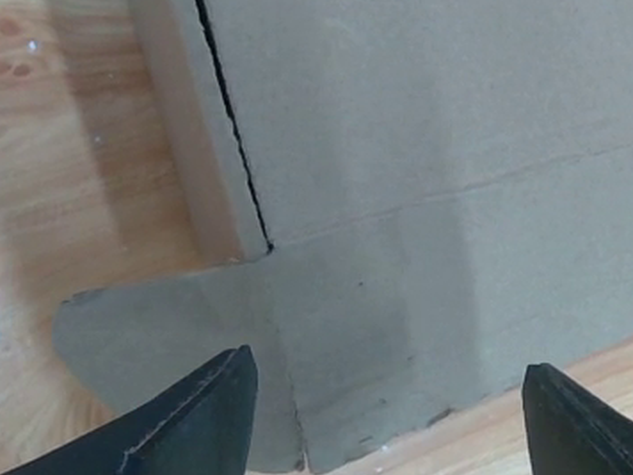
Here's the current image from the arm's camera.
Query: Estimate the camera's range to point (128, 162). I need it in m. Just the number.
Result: 0.206
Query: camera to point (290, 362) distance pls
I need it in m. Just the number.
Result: 0.163
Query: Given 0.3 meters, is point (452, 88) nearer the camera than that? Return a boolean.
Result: True
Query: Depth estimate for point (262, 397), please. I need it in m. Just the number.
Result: 0.165
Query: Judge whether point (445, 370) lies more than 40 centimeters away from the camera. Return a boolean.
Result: False
